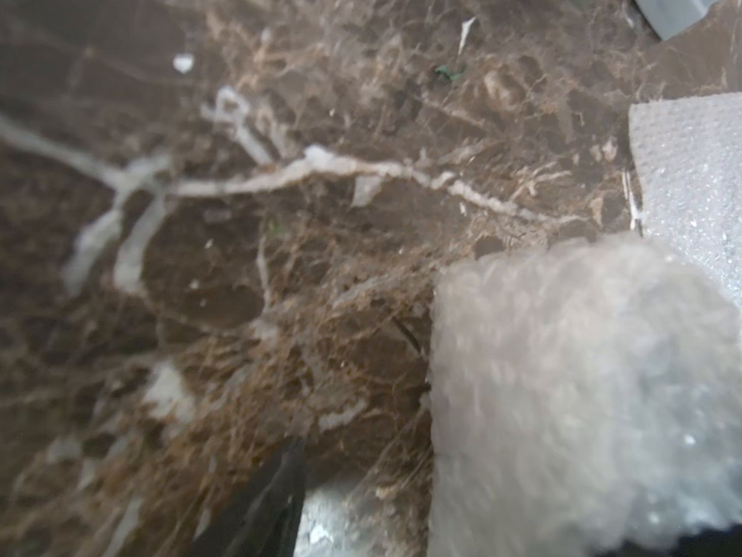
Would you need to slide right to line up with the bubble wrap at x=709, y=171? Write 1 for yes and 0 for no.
1
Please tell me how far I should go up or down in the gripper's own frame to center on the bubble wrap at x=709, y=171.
up 3.1 cm
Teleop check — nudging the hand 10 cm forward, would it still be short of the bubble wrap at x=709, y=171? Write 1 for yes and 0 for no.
1
